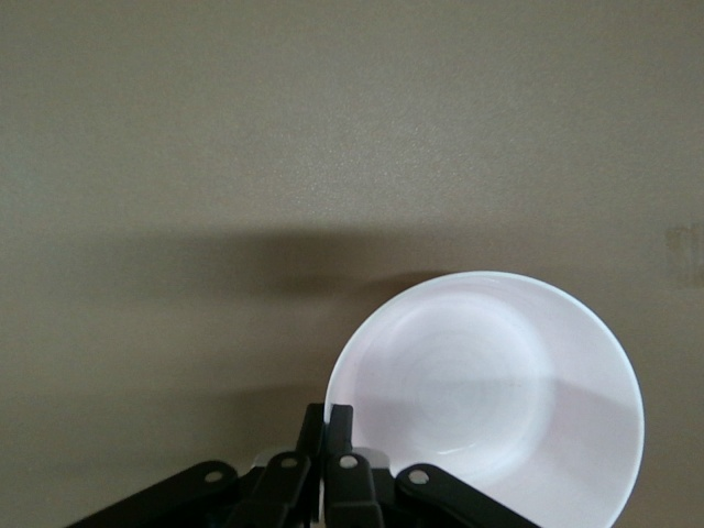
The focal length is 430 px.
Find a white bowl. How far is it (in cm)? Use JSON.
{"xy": [485, 376], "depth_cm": 18.8}
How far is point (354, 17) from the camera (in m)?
0.16
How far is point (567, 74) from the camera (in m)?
0.17
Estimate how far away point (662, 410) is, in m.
0.19
